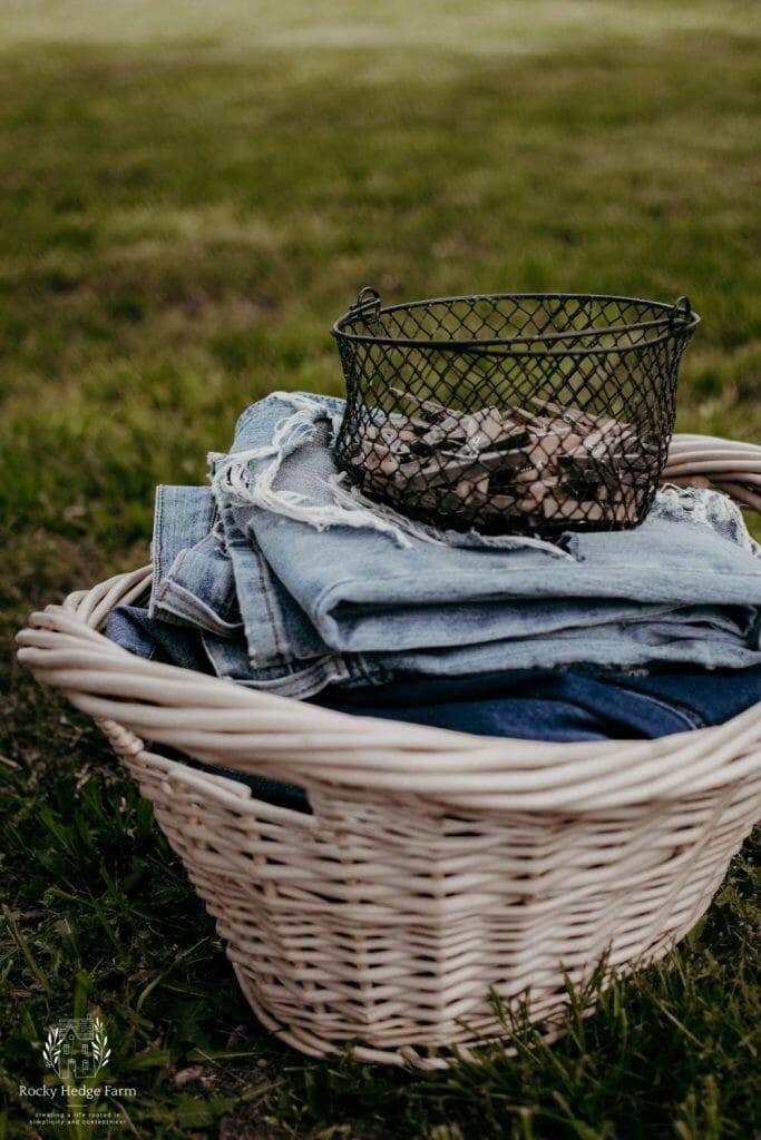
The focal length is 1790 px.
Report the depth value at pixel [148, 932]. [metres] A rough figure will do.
1.31
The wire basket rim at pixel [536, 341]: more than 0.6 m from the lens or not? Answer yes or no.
yes
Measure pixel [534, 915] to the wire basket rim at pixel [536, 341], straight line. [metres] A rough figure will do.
0.36
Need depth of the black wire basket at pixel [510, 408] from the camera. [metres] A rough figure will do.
1.26
